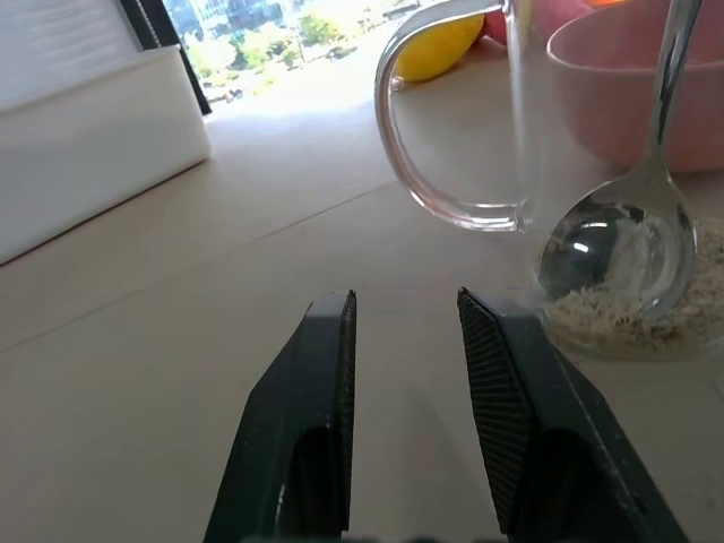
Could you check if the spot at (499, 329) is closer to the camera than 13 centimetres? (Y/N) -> Y
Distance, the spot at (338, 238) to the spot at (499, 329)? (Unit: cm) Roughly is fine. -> ~18 centimetres
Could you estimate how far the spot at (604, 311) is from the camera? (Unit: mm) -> ~137 millimetres
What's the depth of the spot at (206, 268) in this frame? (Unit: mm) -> ~254 millimetres
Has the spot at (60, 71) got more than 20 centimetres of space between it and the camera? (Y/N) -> Y
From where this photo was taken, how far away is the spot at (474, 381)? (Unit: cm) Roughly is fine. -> ~9 centimetres
